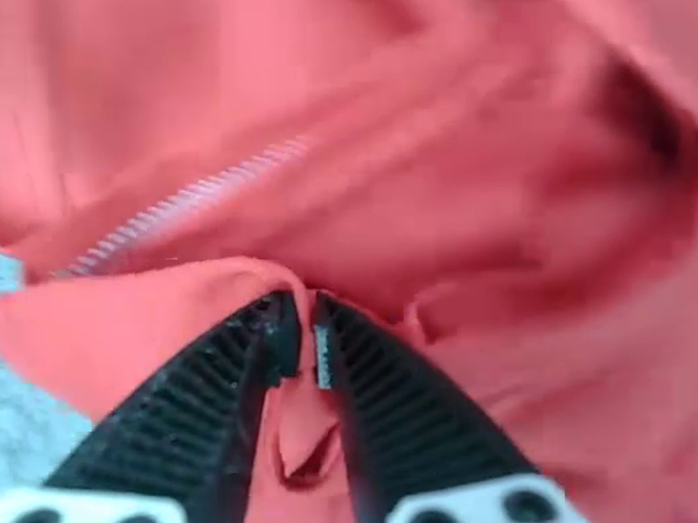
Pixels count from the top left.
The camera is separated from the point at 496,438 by 9 cm.
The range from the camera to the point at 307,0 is 12 cm.
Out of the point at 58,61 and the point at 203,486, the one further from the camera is the point at 58,61.
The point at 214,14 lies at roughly 12 cm from the camera.
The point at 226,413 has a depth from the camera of 10 cm.
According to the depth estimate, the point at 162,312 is 14 cm from the camera.
